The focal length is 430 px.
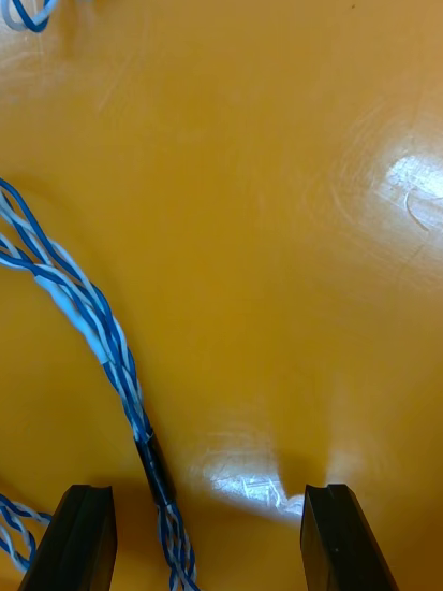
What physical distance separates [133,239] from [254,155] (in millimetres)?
30

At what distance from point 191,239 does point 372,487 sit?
0.080m

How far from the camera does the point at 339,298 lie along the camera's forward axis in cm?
9.5

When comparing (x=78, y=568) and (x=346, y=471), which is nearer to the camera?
(x=78, y=568)

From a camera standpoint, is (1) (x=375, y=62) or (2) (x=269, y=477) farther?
(2) (x=269, y=477)

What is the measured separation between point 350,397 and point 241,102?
7.1cm

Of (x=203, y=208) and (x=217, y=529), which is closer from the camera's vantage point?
(x=203, y=208)

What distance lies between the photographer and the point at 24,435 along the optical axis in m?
0.100

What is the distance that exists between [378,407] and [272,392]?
2.7 centimetres

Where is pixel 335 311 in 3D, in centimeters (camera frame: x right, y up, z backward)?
(2.5, -0.3, -9.6)

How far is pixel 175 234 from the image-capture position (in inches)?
3.45

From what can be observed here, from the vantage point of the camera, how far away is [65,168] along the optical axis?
8.2 cm

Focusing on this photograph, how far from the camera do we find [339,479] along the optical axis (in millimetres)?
110

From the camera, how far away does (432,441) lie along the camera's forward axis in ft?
0.355

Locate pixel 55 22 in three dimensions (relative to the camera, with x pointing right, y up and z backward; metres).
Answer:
(-0.030, 0.049, -0.074)

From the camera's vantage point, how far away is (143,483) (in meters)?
0.106

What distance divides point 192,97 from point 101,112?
0.018m

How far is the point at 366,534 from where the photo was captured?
8.6 cm

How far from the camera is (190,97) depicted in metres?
0.080

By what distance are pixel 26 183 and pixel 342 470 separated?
0.100m

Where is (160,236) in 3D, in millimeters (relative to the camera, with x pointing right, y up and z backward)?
(-13, 12, -88)
